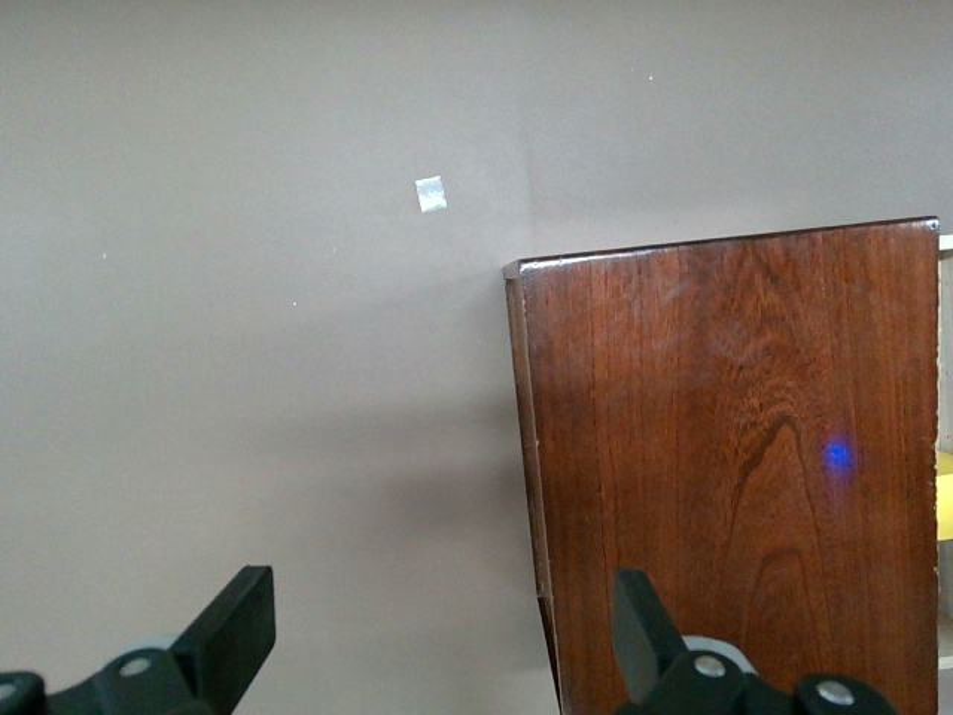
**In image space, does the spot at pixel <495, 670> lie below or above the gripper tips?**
below

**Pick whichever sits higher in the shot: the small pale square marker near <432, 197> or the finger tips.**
the small pale square marker near <432, 197>

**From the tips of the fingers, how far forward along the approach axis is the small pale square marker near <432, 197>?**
39.3 cm

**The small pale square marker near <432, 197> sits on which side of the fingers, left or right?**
left

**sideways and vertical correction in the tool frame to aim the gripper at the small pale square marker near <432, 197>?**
3.6 cm to the left / 18.4 cm up

